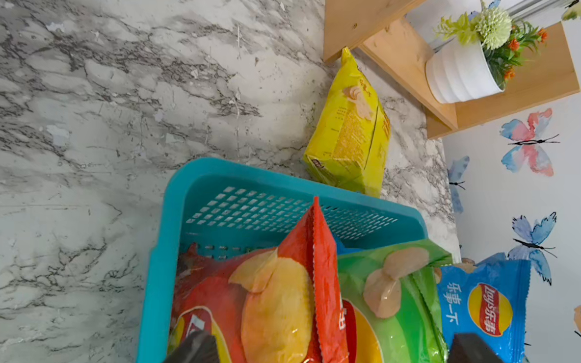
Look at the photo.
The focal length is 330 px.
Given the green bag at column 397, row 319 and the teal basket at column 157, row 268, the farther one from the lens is the green bag.
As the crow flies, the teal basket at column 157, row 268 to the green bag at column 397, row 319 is 6.0 inches.
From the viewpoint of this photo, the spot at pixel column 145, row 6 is 14.0 inches away.
